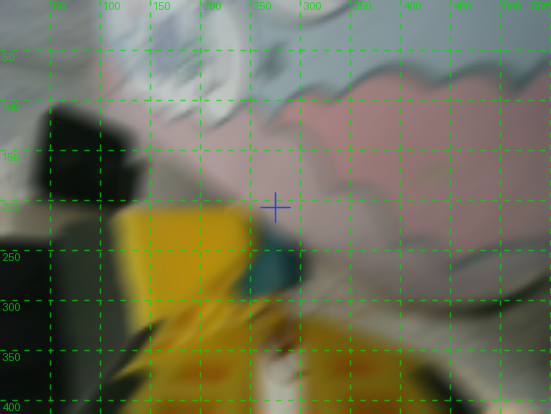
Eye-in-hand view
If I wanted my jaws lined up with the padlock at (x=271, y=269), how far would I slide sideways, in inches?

left 0.1 inches

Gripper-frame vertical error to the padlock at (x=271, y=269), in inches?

up 0.7 inches

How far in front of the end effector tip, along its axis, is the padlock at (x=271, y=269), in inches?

0.2 inches

